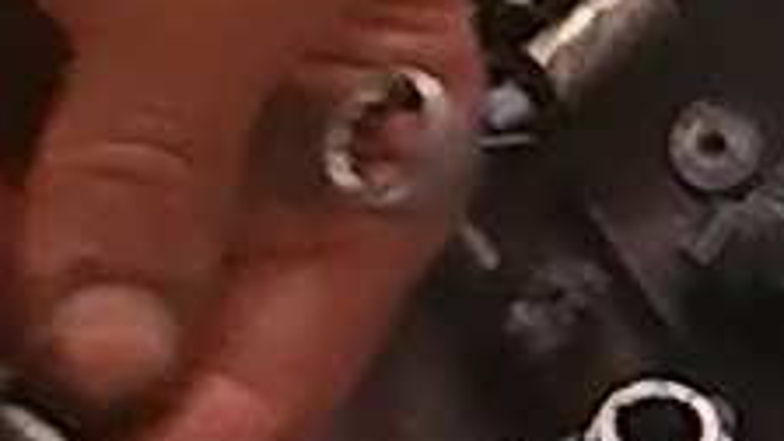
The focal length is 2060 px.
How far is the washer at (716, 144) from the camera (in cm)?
64.5
